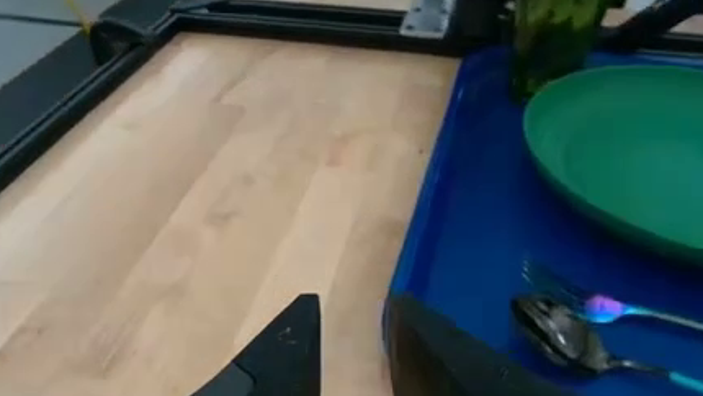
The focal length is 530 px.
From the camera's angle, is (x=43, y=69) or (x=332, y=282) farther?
(x=43, y=69)

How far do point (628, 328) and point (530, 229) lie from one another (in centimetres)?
9.5

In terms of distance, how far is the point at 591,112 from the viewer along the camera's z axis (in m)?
0.485

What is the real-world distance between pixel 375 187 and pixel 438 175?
0.052 meters

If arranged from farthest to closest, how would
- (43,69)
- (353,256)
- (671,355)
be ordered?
(43,69) → (353,256) → (671,355)

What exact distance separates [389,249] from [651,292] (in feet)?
0.557

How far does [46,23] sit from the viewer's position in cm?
290.2

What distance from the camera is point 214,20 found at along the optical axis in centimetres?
66.4

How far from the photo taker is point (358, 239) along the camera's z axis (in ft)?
1.284

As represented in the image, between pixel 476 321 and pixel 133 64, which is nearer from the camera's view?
pixel 476 321

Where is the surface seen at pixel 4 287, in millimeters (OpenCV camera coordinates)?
(-245, 62, 348)

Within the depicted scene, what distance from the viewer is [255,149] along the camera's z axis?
0.479m

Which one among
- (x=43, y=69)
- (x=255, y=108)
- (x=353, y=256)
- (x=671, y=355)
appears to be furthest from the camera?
(x=43, y=69)

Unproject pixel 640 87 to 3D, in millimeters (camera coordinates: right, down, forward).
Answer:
(254, -97, 499)

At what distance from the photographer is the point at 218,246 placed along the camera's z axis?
0.383 metres

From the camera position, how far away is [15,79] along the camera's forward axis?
2401 mm

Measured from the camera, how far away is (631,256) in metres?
0.378

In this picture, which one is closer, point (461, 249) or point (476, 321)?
point (476, 321)

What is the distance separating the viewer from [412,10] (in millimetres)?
656

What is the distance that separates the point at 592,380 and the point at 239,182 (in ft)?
0.961

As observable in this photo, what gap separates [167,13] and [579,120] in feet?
1.638

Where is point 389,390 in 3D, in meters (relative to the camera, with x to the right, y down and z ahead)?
(0.021, 0.109, 0.296)
